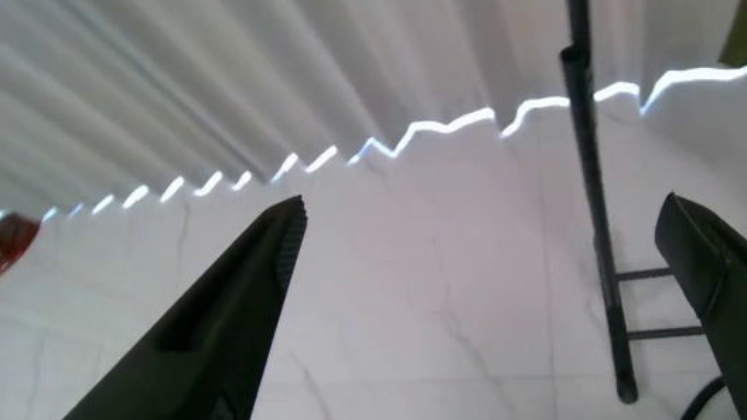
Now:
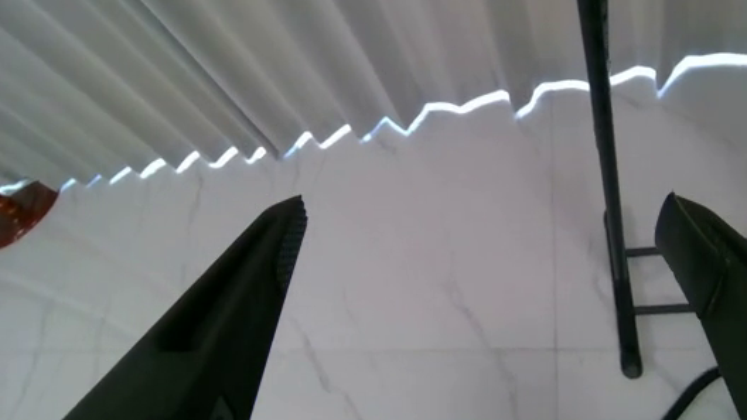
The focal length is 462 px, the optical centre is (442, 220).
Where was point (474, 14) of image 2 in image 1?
[456, 39]
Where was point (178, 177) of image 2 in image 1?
[164, 205]
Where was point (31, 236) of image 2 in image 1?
[17, 269]
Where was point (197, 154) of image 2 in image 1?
[181, 181]
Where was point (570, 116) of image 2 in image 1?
[556, 135]
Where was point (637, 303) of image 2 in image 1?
[630, 328]
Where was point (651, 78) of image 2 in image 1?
[634, 94]
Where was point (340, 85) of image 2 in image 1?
[323, 110]
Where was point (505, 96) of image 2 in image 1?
[490, 115]
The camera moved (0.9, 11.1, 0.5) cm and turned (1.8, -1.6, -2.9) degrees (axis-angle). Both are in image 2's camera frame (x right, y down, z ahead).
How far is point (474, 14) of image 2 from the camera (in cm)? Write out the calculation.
Same point in image 1: (456, 39)
Lens distortion: small
Corrected for the turn = (456, 39) rotated by (-1.8, 1.6, 2.9) degrees = (477, 57)
Shift in y = 57 - 14 = 43 px
Pixels from centre = 57 - 220 = -163 px
Depth = (focal length * move down - pixels from centre * move ahead) / shift = (462 * 11.1 - (-163) * 0.5) / 43 = (5128.2 - (-81.5)) / 43 = 5209.7 / 43 = 121.2 cm
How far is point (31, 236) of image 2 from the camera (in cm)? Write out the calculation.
Same point in image 1: (17, 269)
Lens distortion: small
Corrected for the turn = (17, 269) rotated by (-1.8, 1.6, 2.9) degrees = (37, 262)
Shift in y = 262 - 236 = 26 px
Pixels from centre = 262 - 220 = 42 px
Depth = (focal length * move down - pixels from centre * move ahead) / shift = (462 * 11.1 - 42 * 0.5) / 26 = (5128.2 - 21) / 26 = 5107.2 / 26 = 196.4 cm
